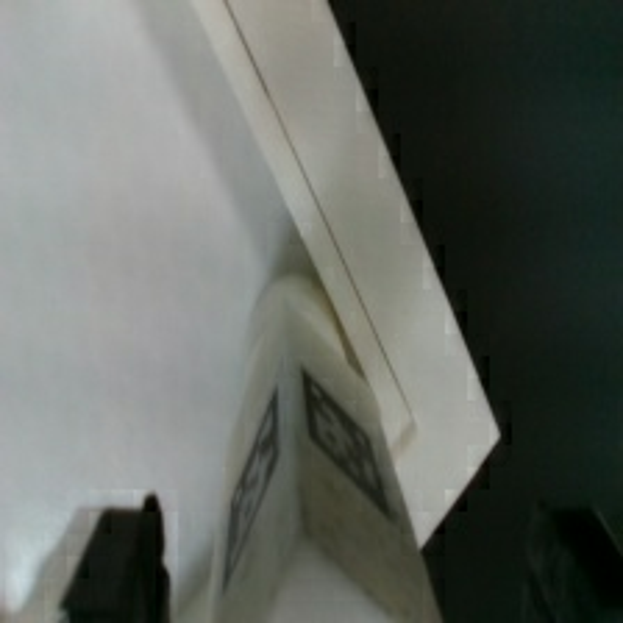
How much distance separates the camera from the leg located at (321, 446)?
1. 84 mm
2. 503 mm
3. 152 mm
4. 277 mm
1.
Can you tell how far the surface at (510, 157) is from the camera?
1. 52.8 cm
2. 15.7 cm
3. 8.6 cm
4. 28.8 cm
2.
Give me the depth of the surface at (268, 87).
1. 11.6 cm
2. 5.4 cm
1.
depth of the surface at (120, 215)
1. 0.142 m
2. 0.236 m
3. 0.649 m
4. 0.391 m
1.
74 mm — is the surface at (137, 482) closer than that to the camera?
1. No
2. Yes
1.
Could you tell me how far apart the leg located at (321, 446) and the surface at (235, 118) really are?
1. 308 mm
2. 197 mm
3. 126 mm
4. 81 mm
4.
